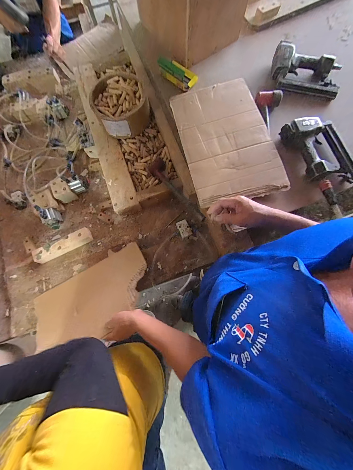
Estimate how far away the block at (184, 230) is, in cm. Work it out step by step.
Opposite edges: (180, 221), (188, 237)
Physical span: about 7.2 cm
Apparent span = sqrt((188 - 180)^2 + (237 - 221)^2) = 18 px
Focal length: about 190 px
Depth = focal length * physical span / apparent span = 190 * 7.2 / 18 = 76.0 cm
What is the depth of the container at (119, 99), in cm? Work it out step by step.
Opposite edges: (105, 75), (136, 136)
Physical span: about 27.6 cm
Apparent span = sqrt((136 - 105)^2 + (136 - 75)^2) = 68 px
Depth = focal length * physical span / apparent span = 190 * 27.6 / 68 = 77.1 cm
